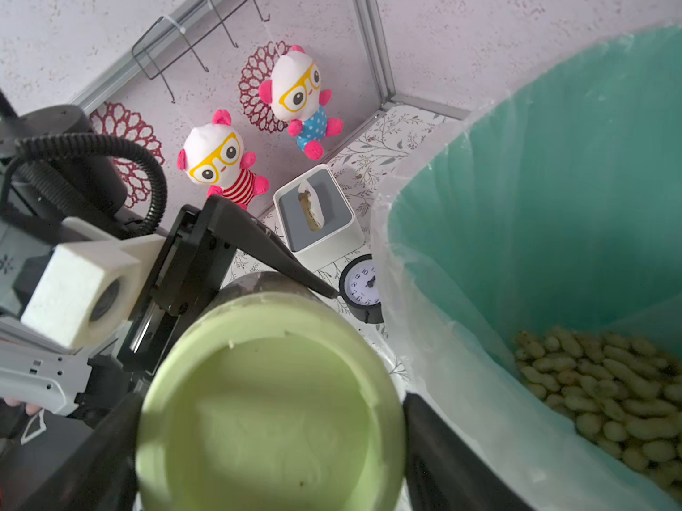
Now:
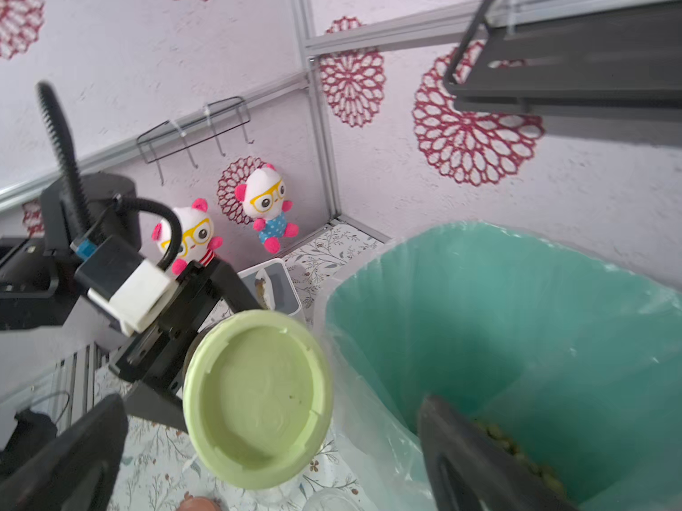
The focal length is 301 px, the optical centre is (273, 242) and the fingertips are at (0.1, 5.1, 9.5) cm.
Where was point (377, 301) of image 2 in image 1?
[463, 202]
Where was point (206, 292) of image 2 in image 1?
[209, 246]
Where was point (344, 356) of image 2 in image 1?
[423, 291]
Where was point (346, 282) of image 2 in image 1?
[416, 179]
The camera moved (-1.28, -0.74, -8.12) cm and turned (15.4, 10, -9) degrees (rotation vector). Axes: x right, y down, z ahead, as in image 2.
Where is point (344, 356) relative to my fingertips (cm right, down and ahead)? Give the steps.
Same point in image 1: (423, 291)
Lens distortion: small, but non-square pixels can throw off triangulation
Estimated depth ≈ 22.9 cm
Right of the camera ≈ 5.4 cm
Down from the camera ≈ 8.1 cm
Offset = (right, down, depth) - fingertips = (5.4, 8.1, 22.9) - (0.1, 5.1, 9.5) = (5.3, 3.0, 13.4) cm
If I closed now, would that point be between the fingertips? no
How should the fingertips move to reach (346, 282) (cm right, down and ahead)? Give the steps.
Same point in image 1: (416, 179)
Lens distortion: small
Corrected for the turn = (416, 179) rotated by (-15.4, -10, 9) degrees = (356, 280)
Parallax in x = 356 - 346 = 10 px
Pixels from centre = 356 - 273 = 83 px
Depth = (focal length × move right - pixels from centre × move ahead) / parallax = (301 × (-1.28) - 83 × (-8.12)) / 10 = (-385.28 - (-673.96)) / 10 = 288.68 / 10 = 28.9 cm
Right of the camera ≈ 7.0 cm
Down from the camera ≈ 3.6 cm
Offset = (right, down, depth) - fingertips = (7.0, 3.6, 28.9) - (0.1, 5.1, 9.5) = (6.9, -1.5, 19.4) cm
If I closed now, would that point be between the fingertips? no
